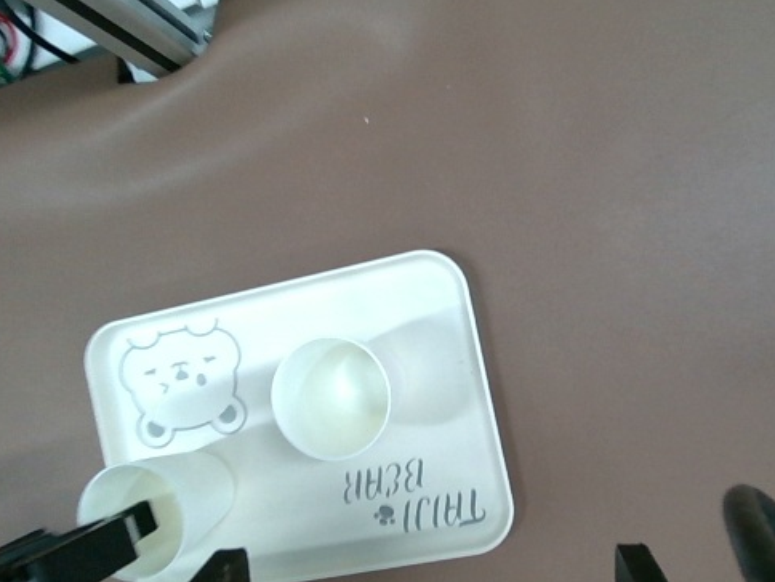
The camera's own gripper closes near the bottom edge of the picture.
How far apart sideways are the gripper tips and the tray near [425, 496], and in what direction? left: 0.022 metres
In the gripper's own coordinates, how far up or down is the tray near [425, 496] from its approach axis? down: 0.096 metres
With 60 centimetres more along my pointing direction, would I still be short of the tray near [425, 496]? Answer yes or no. no
